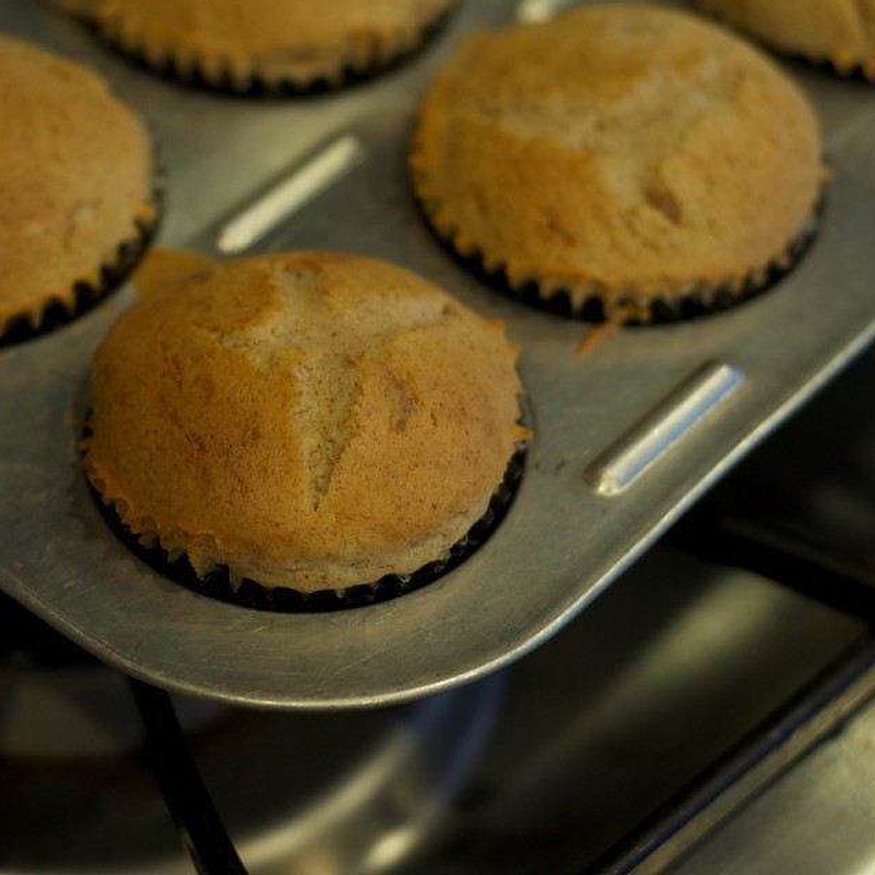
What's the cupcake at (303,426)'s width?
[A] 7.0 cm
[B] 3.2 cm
A
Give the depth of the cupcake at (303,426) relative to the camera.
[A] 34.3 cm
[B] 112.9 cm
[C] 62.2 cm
A
